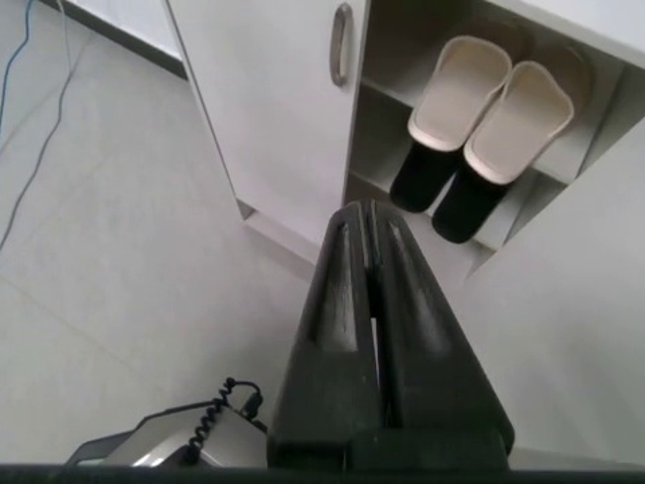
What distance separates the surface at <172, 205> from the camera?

approximately 123.0 centimetres

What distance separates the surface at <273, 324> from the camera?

approximately 112.1 centimetres

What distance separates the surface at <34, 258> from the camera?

approximately 119.4 centimetres

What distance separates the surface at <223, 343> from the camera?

approximately 111.0 centimetres

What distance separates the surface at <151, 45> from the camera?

approximately 128.0 centimetres

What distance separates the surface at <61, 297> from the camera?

approximately 115.6 centimetres

